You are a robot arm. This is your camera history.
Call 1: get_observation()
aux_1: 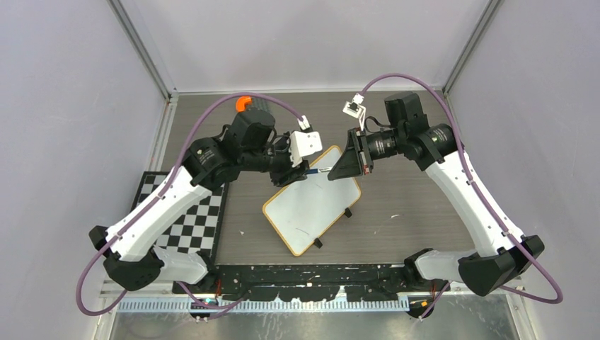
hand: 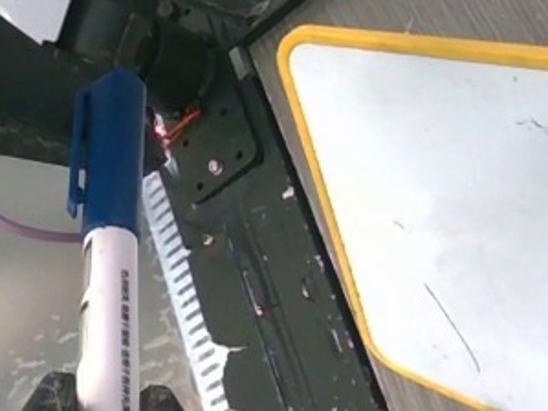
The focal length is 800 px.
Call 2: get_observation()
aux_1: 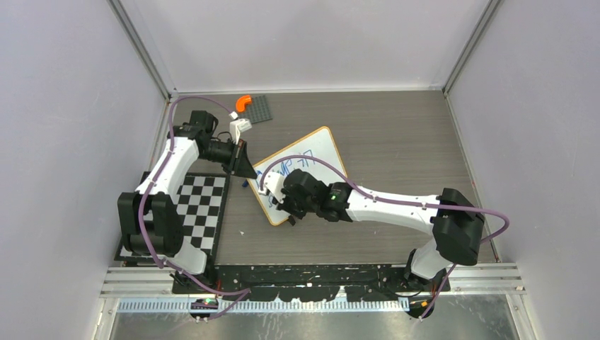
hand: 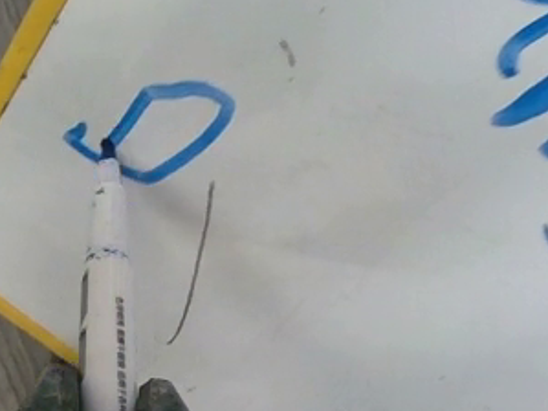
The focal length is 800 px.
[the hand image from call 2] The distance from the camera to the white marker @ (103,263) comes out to 14.5 cm.
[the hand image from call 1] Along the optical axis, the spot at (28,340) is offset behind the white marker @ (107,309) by 56.4 cm.
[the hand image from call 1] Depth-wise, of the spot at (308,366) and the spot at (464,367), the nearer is the spot at (464,367).
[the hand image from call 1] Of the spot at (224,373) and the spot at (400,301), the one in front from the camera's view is the spot at (400,301).
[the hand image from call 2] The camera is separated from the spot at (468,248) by 16.5 cm.
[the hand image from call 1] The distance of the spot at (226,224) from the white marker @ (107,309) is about 45.0 cm.
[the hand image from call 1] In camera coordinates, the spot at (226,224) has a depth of 57.7 cm.
